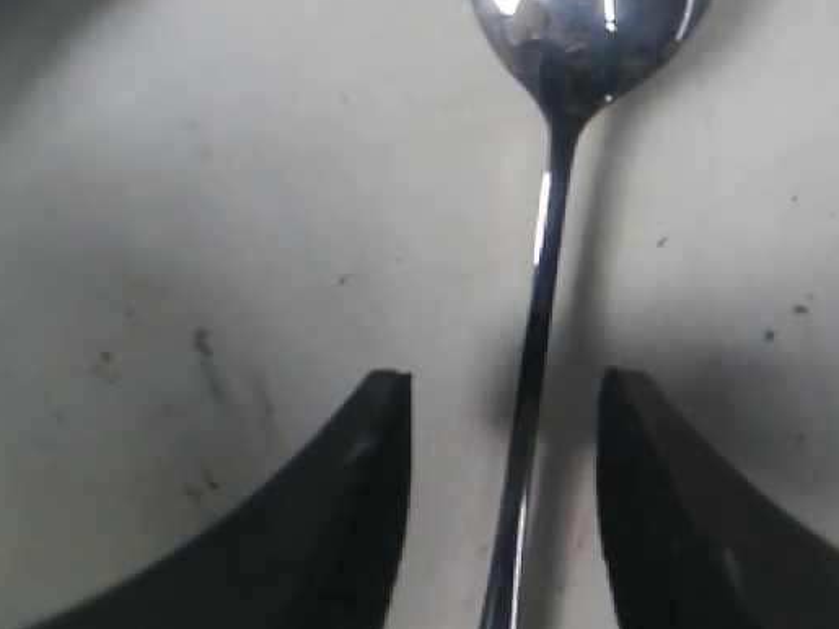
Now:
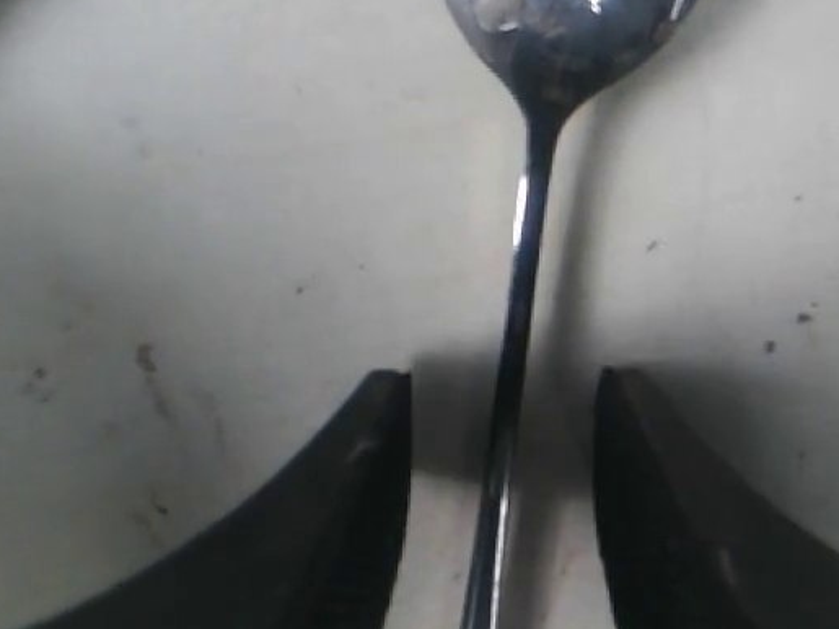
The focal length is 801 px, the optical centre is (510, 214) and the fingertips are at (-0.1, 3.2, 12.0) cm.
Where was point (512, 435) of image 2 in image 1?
[535, 411]
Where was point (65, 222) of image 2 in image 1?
[132, 218]
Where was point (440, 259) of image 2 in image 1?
[469, 252]
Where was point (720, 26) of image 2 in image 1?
[723, 43]
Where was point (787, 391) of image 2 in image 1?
[786, 378]
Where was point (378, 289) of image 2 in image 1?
[413, 280]
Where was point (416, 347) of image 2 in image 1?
[446, 335]
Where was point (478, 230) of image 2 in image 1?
[503, 226]
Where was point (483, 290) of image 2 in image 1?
[507, 281]
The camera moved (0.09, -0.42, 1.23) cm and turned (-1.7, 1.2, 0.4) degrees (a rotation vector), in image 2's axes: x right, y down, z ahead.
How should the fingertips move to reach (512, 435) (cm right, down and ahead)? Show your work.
Match in image 1: (535, 411)
Lens distortion: small
Without the rotation = (535, 411) rotated by (1.7, -1.2, -0.4) degrees = (519, 386)
Parallax in y = 386 - 435 = -49 px
Pixels from centre = 386 - 214 = 172 px
Depth = (focal length * move down - pixels from centre * move ahead) / parallax = (801 * (-0.42) - 172 * 1.23) / (-49) = (-336.42 - 211.56) / (-49) = -547.98 / (-49) = 11.2 cm
Right of the camera = (x - centre x) * depth / focal length = (512 - 510) * 11.2 / 801 = 0.0 cm
Down from the camera = (y - centre y) * depth / focal length = (435 - 214) * 11.2 / 801 = 3.1 cm
From the fingertips = (right, down, depth) - fingertips = (0.0, 3.1, 11.2) - (-0.1, 3.2, 12.0) = (0.1, -0.1, -0.8) cm
If I closed now, would that point be between the fingertips? yes
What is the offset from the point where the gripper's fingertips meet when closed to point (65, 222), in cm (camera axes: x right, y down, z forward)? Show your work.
Match in image 1: (132, 218)
Lens distortion: small
Without the rotation = (132, 218) rotated by (1.7, -1.2, -0.4) degrees = (111, 197)
Parallax in x = 111 - 65 = 46 px
Pixels from centre = 111 - 510 = -399 px
Depth = (focal length * move right - pixels from centre * move ahead) / parallax = (801 * 0.09 - (-399) * 1.23) / 46 = (72.09 - (-490.77)) / 46 = 562.86 / 46 = 12.2 cm
Right of the camera = (x - centre x) * depth / focal length = (65 - 510) * 12.2 / 801 = -6.8 cm
Down from the camera = (y - centre y) * depth / focal length = (222 - 214) * 12.2 / 801 = 0.1 cm
From the fingertips = (right, down, depth) - fingertips = (-6.8, 0.1, 12.2) - (-0.1, 3.2, 12.0) = (-6.7, -3.1, 0.2) cm
If I closed now, would that point be between the fingertips? no
